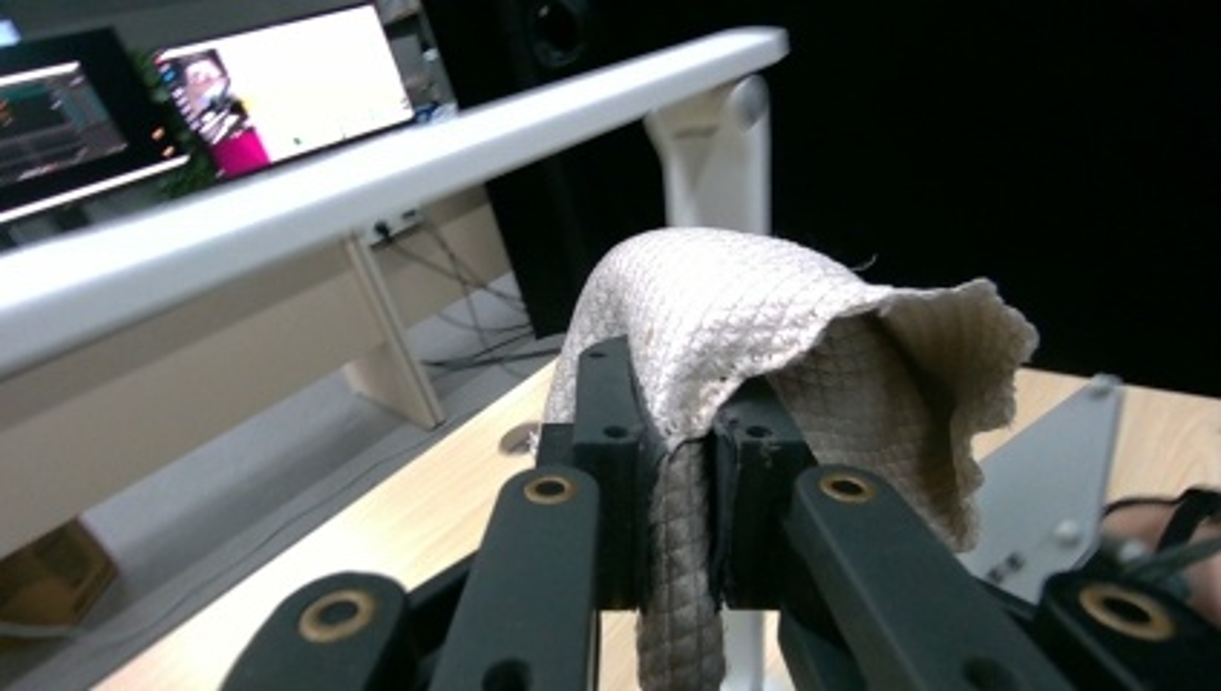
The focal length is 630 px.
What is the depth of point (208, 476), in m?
2.075
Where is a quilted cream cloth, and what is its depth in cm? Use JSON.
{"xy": [879, 369], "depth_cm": 12.2}
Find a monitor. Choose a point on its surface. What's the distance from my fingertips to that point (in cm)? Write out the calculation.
Where the fingertips would meet: at (662, 387), depth ≈ 11.4 cm
Monitor: at (286, 90), depth ≈ 179.0 cm
Forward = object depth − fingertip depth = 179.0 − 11.4 = 167.6 cm
Right of the fingertips ≈ -94.1 cm
Down from the fingertips ≈ -74.5 cm
Total distance = √(forward² + right² + down²) = √(167.6² + (-94.1)² + (-74.5)²) = 206.1 cm
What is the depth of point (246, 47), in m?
1.709
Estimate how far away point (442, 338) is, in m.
2.475
